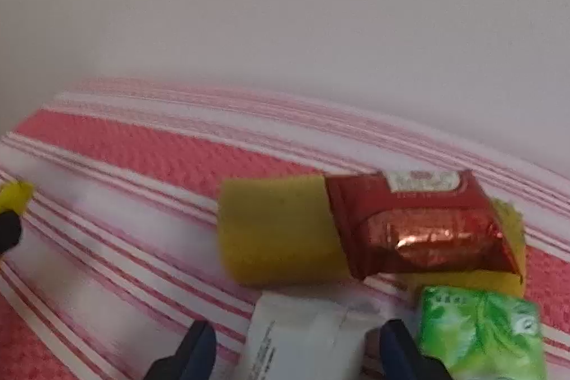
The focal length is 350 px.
How wide is the yellow sponge block seen at (278, 235) where the fingers would close on it?
[A] 1.8 in [B] 4.0 in [C] 0.8 in
A
Camera-to-shiny red foil wrapper seen at (415, 220) range?
[A] 17.6 in [B] 8.9 in [C] 4.5 in [D] 34.6 in
C
